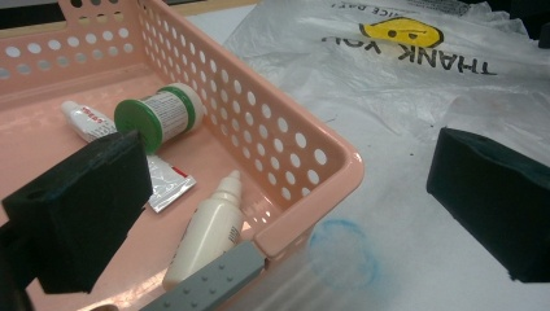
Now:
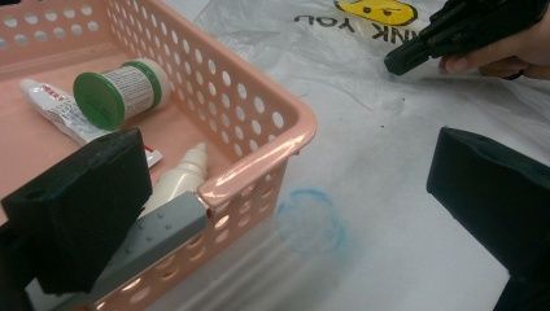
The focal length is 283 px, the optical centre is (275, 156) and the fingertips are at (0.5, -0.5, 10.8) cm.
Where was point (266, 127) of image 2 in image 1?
[306, 162]
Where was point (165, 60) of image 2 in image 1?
[200, 85]
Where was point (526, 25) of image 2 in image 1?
out of view
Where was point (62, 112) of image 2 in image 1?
[100, 135]
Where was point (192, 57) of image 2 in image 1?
[230, 87]
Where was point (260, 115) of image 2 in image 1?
[300, 150]
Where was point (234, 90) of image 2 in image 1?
[273, 122]
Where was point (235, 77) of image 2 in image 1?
[276, 111]
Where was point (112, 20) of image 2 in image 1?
[147, 42]
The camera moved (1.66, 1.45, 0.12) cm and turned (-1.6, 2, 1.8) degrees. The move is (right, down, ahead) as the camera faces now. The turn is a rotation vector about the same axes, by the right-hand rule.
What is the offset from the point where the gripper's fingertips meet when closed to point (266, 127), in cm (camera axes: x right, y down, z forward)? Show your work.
Same point in image 1: (306, 162)
Lens distortion: small
With the camera's turn undone = (306, 162) rotated by (1.6, -2, -1.8) degrees = (296, 153)
Shift in x = 296 - 266 = 30 px
Pixels from centre = 296 - 275 = 21 px
Depth = (focal length * move right - pixels from centre * move ahead) / shift = (283 * 1.66 - 21 * 0.12) / 30 = (469.78 - 2.52) / 30 = 467.26 / 30 = 15.6 cm
Right of the camera = (x - centre x) * depth / focal length = (266 - 275) * 15.6 / 283 = -0.5 cm
Down from the camera = (y - centre y) * depth / focal length = (127 - 156) * 15.6 / 283 = -1.6 cm
From the fingertips = (right, down, depth) - fingertips = (-0.5, -1.6, 15.6) - (0.5, -0.5, 10.8) = (-1.0, -1.1, 4.8) cm
If I closed now, would that point be between the fingertips? no
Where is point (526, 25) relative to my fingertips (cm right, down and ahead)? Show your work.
Same point in image 1: out of view, so can't triangulate
Depth by eye ≈ 23.9 cm
Right of the camera ≈ 21.4 cm
Down from the camera ≈ -11.2 cm
From the fingertips = (right, down, depth) - fingertips = (21.4, -11.2, 23.9) - (0.5, -0.5, 10.8) = (20.9, -10.7, 13.1) cm
If I closed now, would that point be between the fingertips? no
